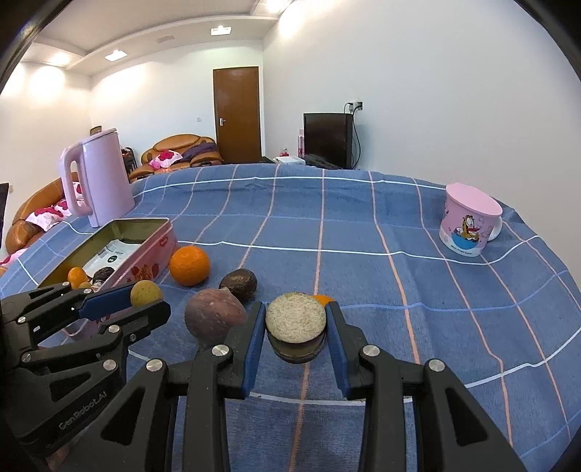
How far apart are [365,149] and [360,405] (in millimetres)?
1643

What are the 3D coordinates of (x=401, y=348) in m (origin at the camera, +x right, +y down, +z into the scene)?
(0.088, 0.080, 0.154)

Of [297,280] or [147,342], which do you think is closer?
[147,342]

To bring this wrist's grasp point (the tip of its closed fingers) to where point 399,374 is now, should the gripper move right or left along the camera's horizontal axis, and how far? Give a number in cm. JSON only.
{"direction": "right", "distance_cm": 3.4}

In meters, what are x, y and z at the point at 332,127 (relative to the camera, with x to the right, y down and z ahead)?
(0.302, -0.939, 1.508)

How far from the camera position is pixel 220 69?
2.965m

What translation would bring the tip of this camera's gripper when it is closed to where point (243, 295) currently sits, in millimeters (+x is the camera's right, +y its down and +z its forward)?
(-46, 5, 68)

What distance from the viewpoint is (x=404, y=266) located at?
237 millimetres

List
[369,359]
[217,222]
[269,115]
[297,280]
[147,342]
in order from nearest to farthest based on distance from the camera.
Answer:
[369,359] → [147,342] → [297,280] → [217,222] → [269,115]

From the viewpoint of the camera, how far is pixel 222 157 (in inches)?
153.75

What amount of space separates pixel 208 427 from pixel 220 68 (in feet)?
15.311

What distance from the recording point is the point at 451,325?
0.166m

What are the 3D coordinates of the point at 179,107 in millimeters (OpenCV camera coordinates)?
(-2064, -2591, 3066)

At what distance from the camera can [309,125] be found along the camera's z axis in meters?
1.822

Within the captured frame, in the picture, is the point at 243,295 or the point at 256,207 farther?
the point at 256,207

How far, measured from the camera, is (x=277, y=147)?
334.4cm

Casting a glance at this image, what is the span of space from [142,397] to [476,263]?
37.2 centimetres

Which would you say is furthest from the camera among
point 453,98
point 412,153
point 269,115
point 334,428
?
point 269,115

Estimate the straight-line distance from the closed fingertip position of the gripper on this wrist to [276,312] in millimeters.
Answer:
19

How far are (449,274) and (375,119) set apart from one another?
1.419 metres

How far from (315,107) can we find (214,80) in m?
2.599

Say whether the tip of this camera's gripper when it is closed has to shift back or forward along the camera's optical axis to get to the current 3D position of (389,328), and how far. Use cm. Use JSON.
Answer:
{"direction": "forward", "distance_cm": 4.3}

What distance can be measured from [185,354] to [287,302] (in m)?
0.110

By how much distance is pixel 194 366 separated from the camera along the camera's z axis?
0.066 metres

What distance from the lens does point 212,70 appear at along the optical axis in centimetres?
291.1

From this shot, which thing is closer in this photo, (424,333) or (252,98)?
(424,333)

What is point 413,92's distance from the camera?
0.873 meters
